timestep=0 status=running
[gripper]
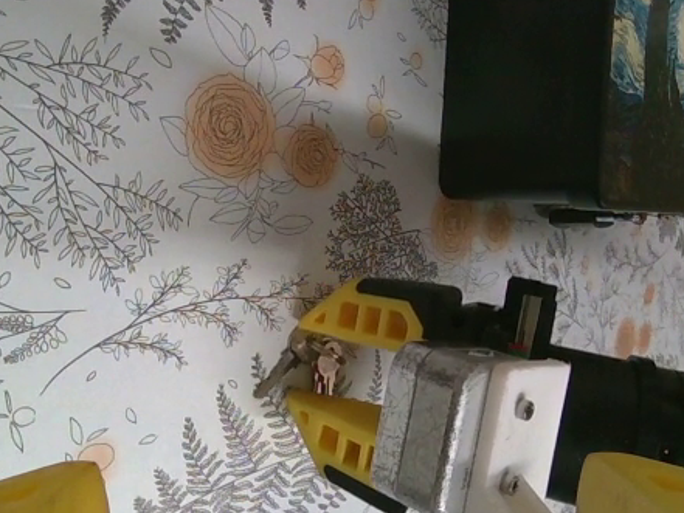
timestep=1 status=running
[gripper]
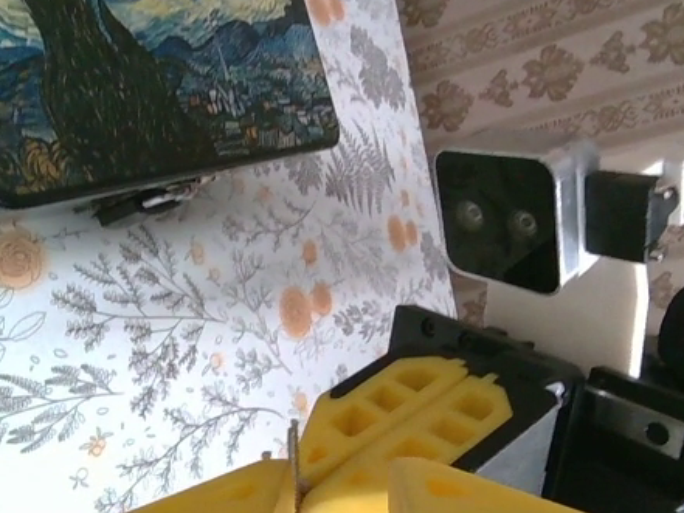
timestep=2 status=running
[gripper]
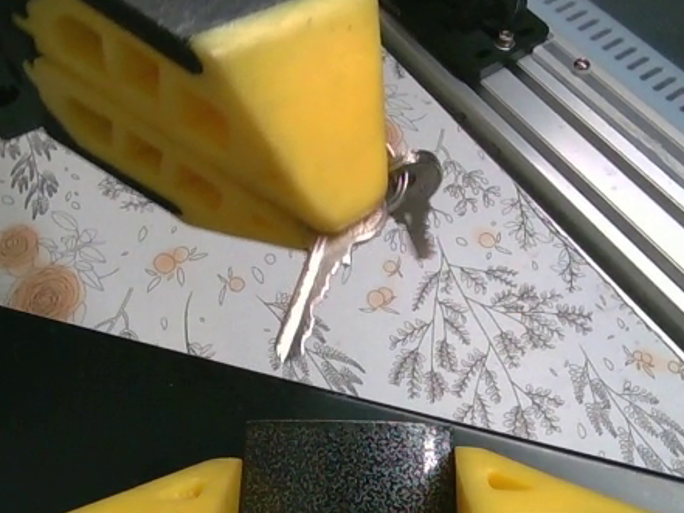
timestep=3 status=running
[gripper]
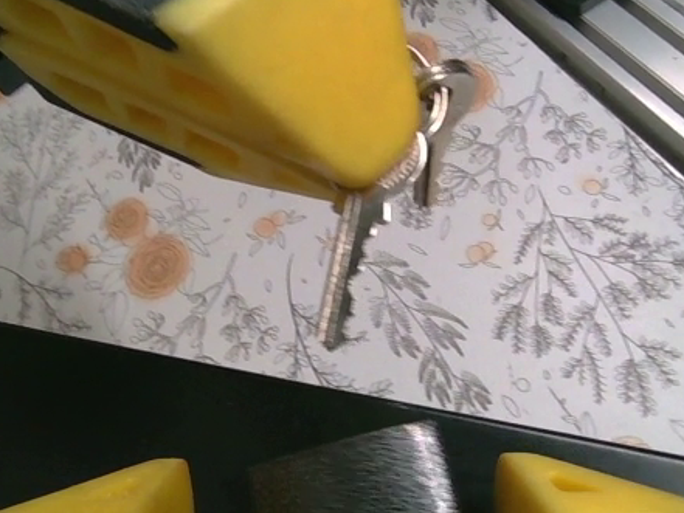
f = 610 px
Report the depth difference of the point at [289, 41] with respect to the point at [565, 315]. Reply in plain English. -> My estimate is -0.211m.
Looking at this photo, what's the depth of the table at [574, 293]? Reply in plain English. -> It's roughly 0.290m from the lens.
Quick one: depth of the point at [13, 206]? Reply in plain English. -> 0.380m from the camera.
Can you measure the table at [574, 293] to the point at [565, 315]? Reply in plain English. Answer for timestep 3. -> It's about 0.012m.
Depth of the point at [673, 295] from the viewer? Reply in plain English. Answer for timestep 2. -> Close to 0.310m.
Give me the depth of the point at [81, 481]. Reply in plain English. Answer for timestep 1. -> 0.281m from the camera.
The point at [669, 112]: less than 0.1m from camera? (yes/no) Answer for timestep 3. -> no
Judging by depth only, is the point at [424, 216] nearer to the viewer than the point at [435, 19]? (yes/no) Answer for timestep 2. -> yes
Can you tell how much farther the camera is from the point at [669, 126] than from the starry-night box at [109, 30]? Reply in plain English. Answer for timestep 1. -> 0.451m, approximately.
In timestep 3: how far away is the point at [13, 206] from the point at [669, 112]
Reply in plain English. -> Around 0.392m.
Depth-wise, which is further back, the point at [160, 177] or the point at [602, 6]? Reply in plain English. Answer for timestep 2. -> The point at [602, 6] is farther.
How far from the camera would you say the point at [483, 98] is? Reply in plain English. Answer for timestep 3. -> 0.348m.
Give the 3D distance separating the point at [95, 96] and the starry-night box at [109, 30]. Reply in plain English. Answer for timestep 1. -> They're about 0.030m apart.
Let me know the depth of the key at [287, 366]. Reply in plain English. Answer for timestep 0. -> The camera is 0.260m from the key at [287, 366].
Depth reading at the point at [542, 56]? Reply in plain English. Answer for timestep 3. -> Roughly 0.353m from the viewpoint.
